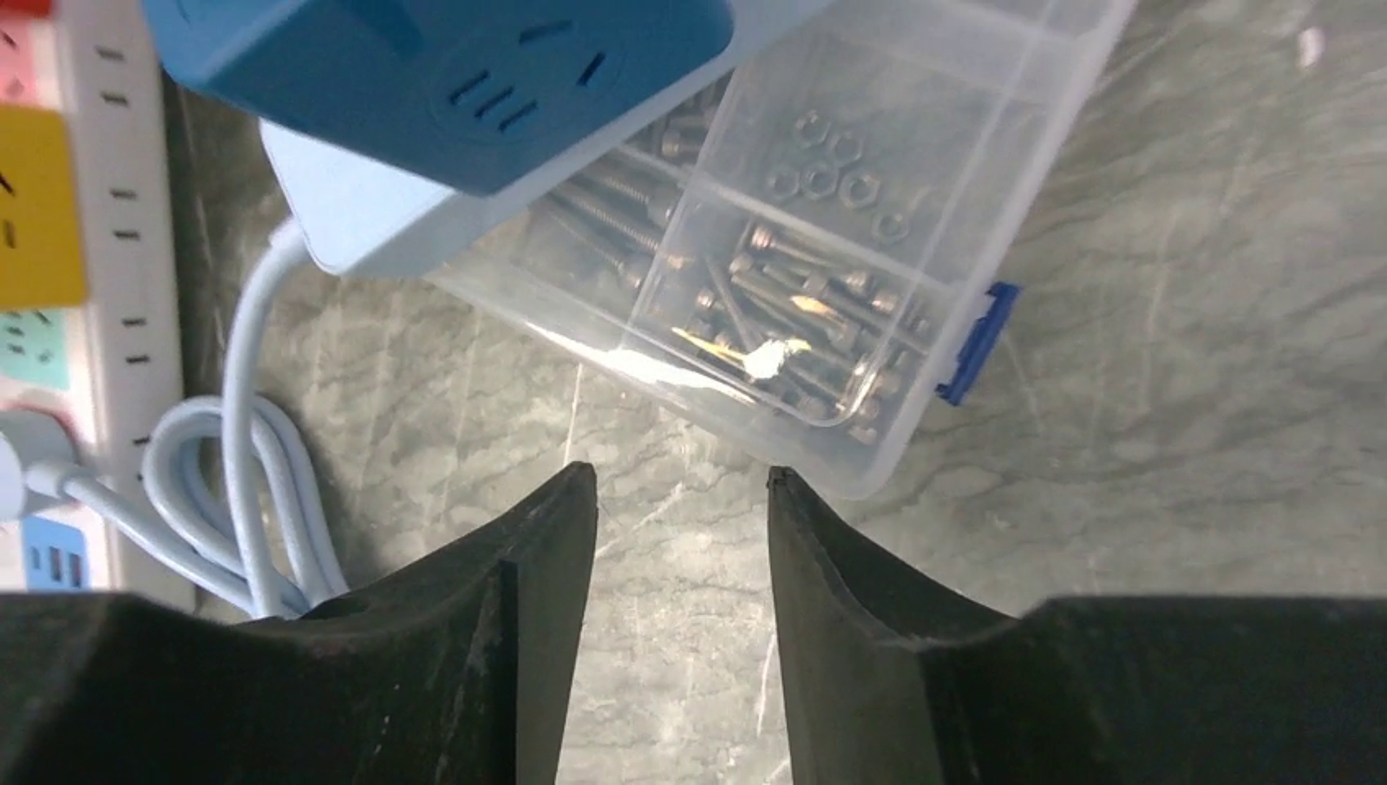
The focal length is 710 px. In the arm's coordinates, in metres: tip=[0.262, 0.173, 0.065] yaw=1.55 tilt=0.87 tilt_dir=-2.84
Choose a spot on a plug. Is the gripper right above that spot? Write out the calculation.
Plug: at (36, 440)
Where the gripper would land: (752, 446)
Offset right in the image ≈ -0.224 m
Offset up in the image ≈ -0.003 m
Image right, in the arm's axes = (cos(yaw), sin(yaw)) = (cos(1.55), sin(1.55)) = (0.021, 1.000)
Image up, in the arm's axes = (-sin(yaw), cos(yaw)) = (-1.000, 0.021)
Move = offset right × image right + offset up × image up = -0.224 × (0.021, 1.000) + (-0.003) × (-1.000, 0.021) = (-0.002, -0.224) m
Goal = tip + move = (0.262, 0.173) + (-0.002, -0.224) = (0.260, -0.051) m
Distance to move = √((-0.002)² + (-0.224)²) = 0.224 m
Lined up (within 0.02 m)? 0.224 ≥ 0.02, so no
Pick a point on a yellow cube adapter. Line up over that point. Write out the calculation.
Yellow cube adapter: at (41, 224)
Where the gripper would land: (752, 446)
Offset right in the image ≈ -0.205 m
Offset up in the image ≈ 0.064 m
Image right, in the arm's axes = (cos(yaw), sin(yaw)) = (cos(1.55), sin(1.55)) = (0.021, 1.000)
Image up, in the arm's axes = (-sin(yaw), cos(yaw)) = (-1.000, 0.021)
Move = offset right × image right + offset up × image up = -0.205 × (0.021, 1.000) + 0.064 × (-1.000, 0.021) = (-0.068, -0.204) m
Goal = tip + move = (0.262, 0.173) + (-0.068, -0.204) = (0.194, -0.031) m
Distance to move = √((-0.068)² + (-0.204)²) = 0.215 m
Already lined up (within 0.02 m)? 0.215 ≥ 0.02, so no
